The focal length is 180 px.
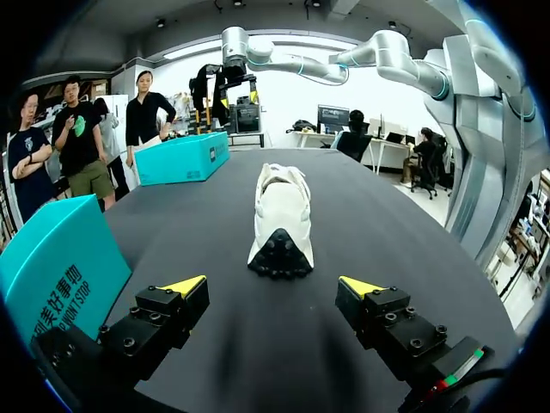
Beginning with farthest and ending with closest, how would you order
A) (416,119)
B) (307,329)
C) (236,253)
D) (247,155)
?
(416,119) → (247,155) → (236,253) → (307,329)

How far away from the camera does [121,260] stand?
19.7 centimetres

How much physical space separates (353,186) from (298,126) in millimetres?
2636

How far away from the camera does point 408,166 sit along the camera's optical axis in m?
2.579

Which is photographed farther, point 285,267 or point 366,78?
point 366,78

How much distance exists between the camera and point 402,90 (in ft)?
7.847

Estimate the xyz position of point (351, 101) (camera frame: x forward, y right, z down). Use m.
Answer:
(2.706, 1.452, -2.017)

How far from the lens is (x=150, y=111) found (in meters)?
1.152

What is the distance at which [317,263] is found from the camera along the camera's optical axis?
251 mm

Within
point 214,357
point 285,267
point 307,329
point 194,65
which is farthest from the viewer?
point 194,65

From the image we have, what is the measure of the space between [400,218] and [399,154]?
3.737 metres

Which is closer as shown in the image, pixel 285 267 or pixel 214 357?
pixel 214 357

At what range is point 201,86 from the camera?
189.5 centimetres

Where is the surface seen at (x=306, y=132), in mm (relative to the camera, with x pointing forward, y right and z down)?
(2630, 512, -1231)

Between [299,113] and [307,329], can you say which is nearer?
[307,329]

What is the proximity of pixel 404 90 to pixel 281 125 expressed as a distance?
279.6 cm

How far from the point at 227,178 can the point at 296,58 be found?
623mm

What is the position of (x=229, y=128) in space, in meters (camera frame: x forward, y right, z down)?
(2.596, -0.703, -1.291)

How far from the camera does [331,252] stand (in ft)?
0.887

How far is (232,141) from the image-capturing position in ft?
10.212

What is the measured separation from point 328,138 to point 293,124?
0.763 m

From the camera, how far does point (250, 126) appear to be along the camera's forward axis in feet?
8.698

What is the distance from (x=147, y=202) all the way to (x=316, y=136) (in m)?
2.562
